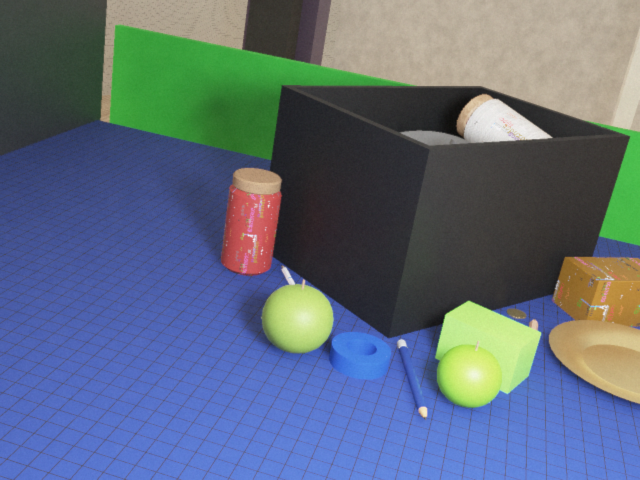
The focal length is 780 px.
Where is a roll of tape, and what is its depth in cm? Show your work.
Position in the image: (367, 359)
Edge pixels: (331, 350), (388, 361)
Size in the image = sqrt((388 - 331)^2 + (361 - 350)^2) = 58 px
Real size ≈ 5.8 cm
Depth = focal length * real size / size in the image = 780 * 5.8 / 58 = 78.0 cm
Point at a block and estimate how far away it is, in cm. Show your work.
Position in the image: (493, 337)
Edge pixels: (443, 327), (530, 365)
Size in the image = sqrt((530 - 443)^2 + (365 - 327)^2) = 95 px
Real size ≈ 9.9 cm
Depth = focal length * real size / size in the image = 780 * 9.9 / 95 = 81.3 cm
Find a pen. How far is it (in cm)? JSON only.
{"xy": [412, 379], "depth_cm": 78.3}
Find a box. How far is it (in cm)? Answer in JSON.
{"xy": [600, 289], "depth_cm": 96.2}
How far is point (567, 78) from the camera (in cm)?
442.5
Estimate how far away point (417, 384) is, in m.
0.775
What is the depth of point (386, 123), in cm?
109.5
